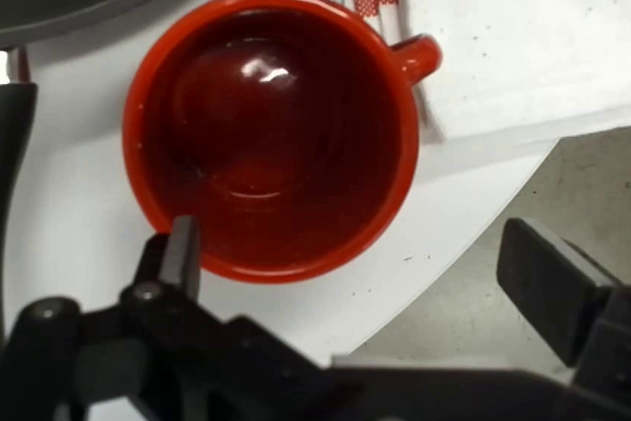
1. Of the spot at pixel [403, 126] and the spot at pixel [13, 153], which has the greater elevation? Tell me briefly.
It's the spot at pixel [403, 126].
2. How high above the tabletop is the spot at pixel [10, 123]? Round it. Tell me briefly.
It's 2 inches up.
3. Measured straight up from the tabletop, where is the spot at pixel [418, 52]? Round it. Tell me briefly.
It's 2 inches up.
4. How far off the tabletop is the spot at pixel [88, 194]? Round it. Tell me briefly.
Its height is 0 inches.
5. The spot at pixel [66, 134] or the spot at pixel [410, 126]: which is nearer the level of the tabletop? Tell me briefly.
The spot at pixel [66, 134] is lower.
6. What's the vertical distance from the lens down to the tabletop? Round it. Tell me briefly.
It's 10 inches up.
